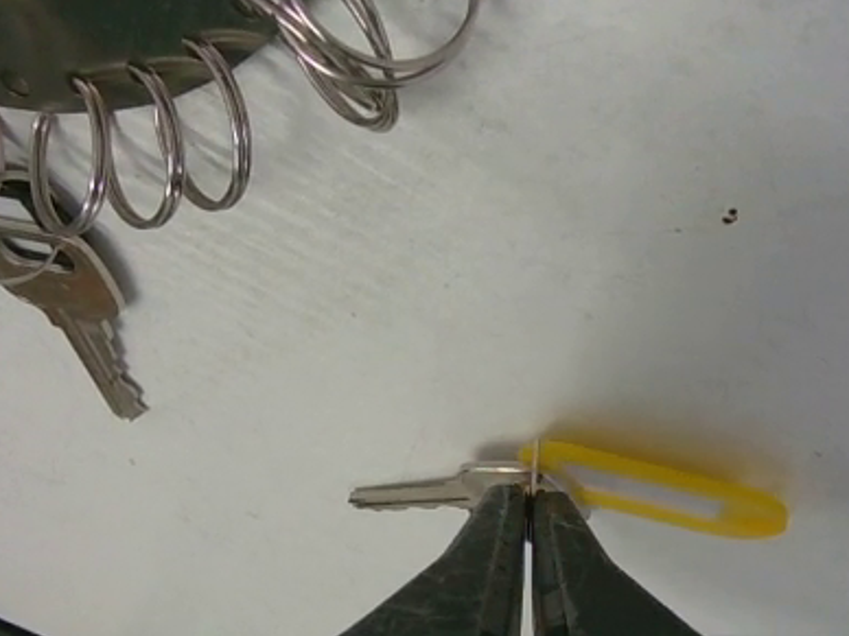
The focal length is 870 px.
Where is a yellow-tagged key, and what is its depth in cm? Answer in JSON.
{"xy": [605, 481], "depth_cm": 15.5}
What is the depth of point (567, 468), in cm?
15.6
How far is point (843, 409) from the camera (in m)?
0.135
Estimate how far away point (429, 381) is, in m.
0.153
